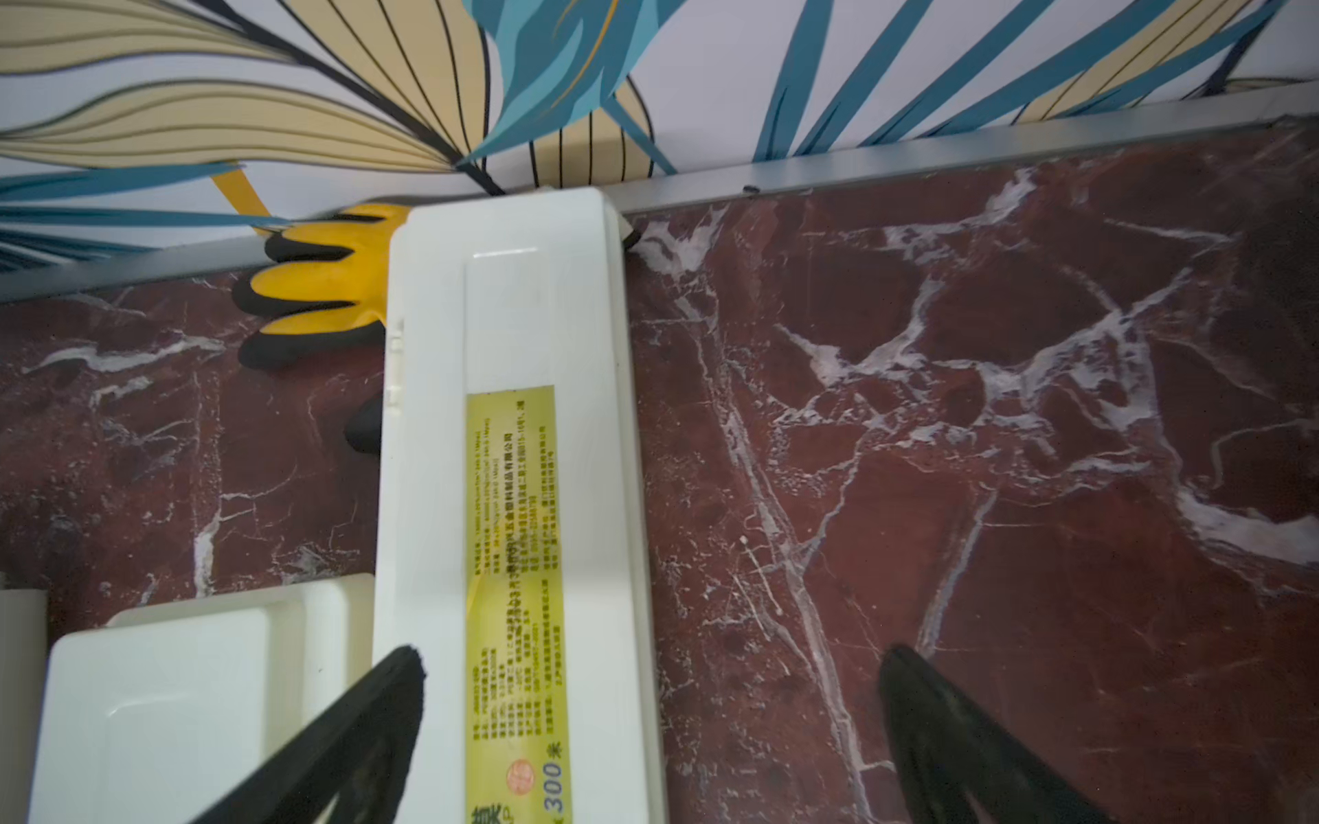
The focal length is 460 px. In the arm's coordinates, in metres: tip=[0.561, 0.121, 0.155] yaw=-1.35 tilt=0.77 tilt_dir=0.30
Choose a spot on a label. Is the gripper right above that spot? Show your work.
Label: pixel (519, 774)
Spot straight below the gripper: (671, 608)
Error right in the picture ≈ -0.041 m
Error up in the picture ≈ -0.035 m
Picture right, in the arm's axes = (cos(yaw), sin(yaw)) = (cos(-1.35), sin(-1.35)) = (0.219, -0.976)
Picture up, in the arm's axes = (-sin(yaw), cos(yaw)) = (0.976, 0.219)
Move = error right × picture right + error up × picture up = -0.041 × (0.219, -0.976) + (-0.035) × (0.976, 0.219) = (-0.043, 0.032) m
Goal = tip + move = (0.561, 0.121) + (-0.043, 0.032) = (0.518, 0.153) m
Distance to move = √((-0.043)² + 0.032²) = 0.054 m
Lined up (within 0.02 m)? 0.054 ≥ 0.02, so no
